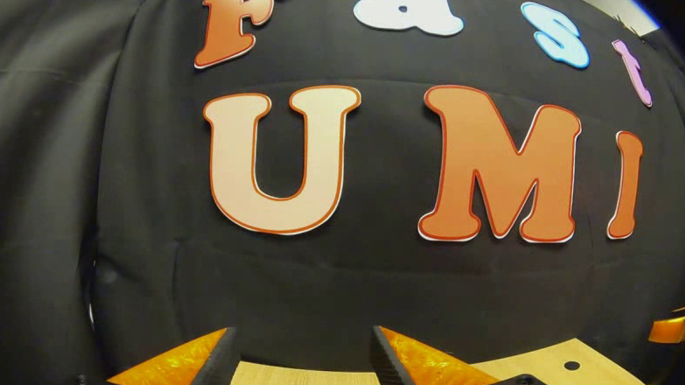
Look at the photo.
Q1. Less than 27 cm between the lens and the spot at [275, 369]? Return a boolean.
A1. false

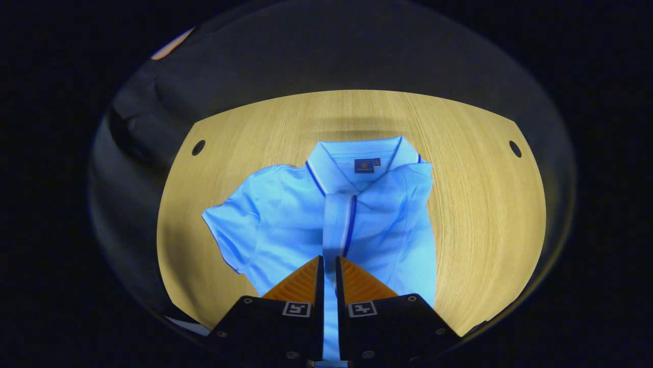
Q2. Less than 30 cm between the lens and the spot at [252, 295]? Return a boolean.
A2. true

